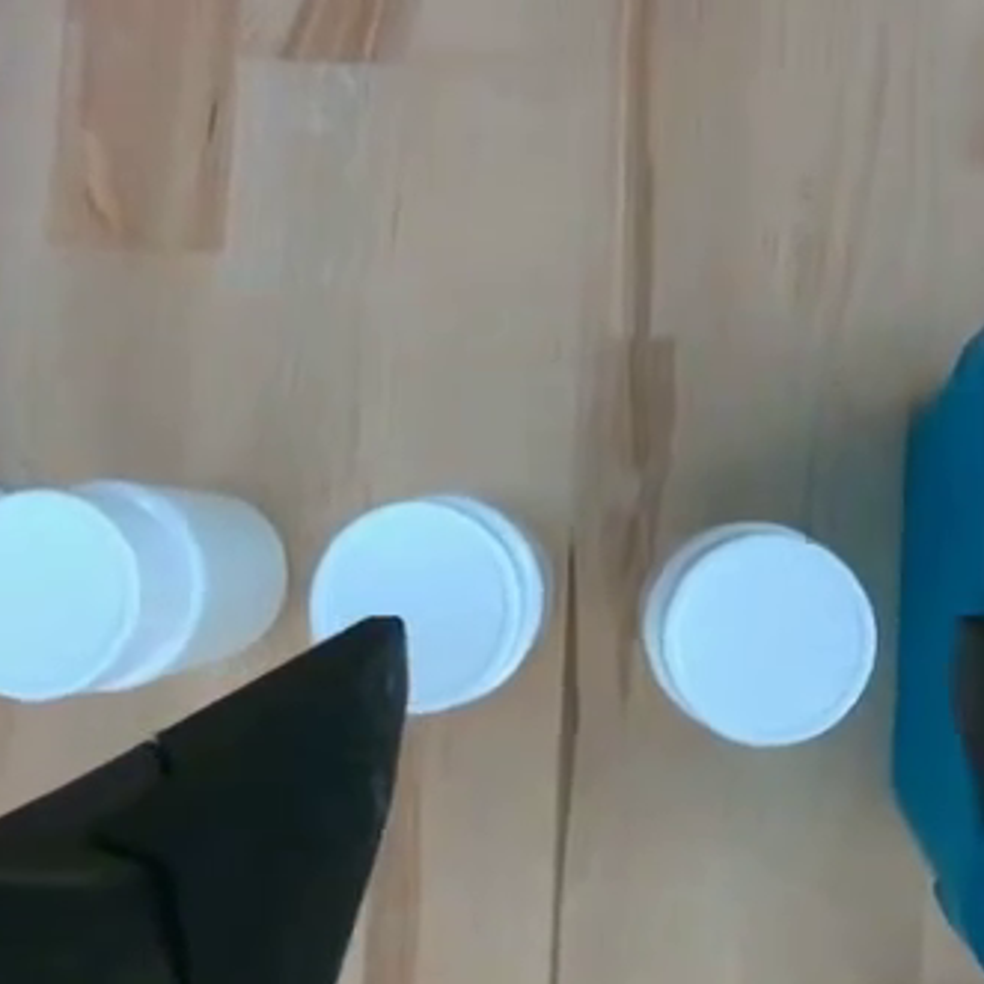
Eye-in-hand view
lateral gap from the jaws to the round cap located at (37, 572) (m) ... 0.108 to the left
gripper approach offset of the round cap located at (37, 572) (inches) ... 2.0
